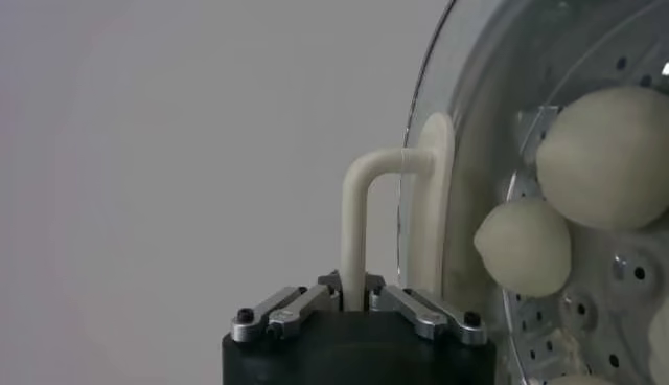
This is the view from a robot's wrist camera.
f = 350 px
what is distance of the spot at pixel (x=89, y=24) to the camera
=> As far as I can tell, the spot at pixel (x=89, y=24) is 47.5 cm from the camera.
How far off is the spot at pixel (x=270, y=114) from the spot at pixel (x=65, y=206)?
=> The Euclidean distance from the spot at pixel (x=65, y=206) to the spot at pixel (x=270, y=114) measures 33.9 cm.
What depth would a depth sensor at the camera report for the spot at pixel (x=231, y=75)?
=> From the viewpoint of this photo, the spot at pixel (x=231, y=75) is 48.2 cm away.
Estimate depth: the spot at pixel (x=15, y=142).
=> The camera sees the spot at pixel (x=15, y=142) at a depth of 49.3 cm.
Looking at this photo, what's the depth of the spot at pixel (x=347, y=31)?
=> The z-distance from the camera to the spot at pixel (x=347, y=31) is 47.0 cm.
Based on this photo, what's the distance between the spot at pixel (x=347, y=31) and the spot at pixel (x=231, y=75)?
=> The segment joining the spot at pixel (x=347, y=31) and the spot at pixel (x=231, y=75) has a length of 17.3 cm.
